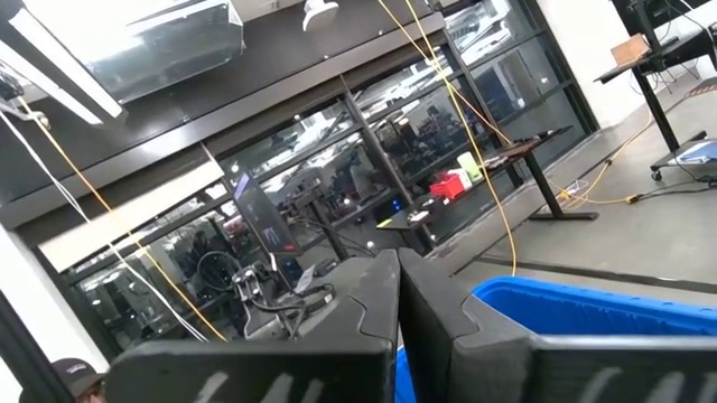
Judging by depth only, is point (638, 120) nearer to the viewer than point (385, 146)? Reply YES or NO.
NO.
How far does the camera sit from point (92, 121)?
6.9ft.
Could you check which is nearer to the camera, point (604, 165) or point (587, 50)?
Point (604, 165).
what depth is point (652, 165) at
10.7ft.
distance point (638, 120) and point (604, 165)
4.1ft.
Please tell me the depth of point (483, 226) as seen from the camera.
12.0ft.
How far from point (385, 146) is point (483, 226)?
4.4ft.
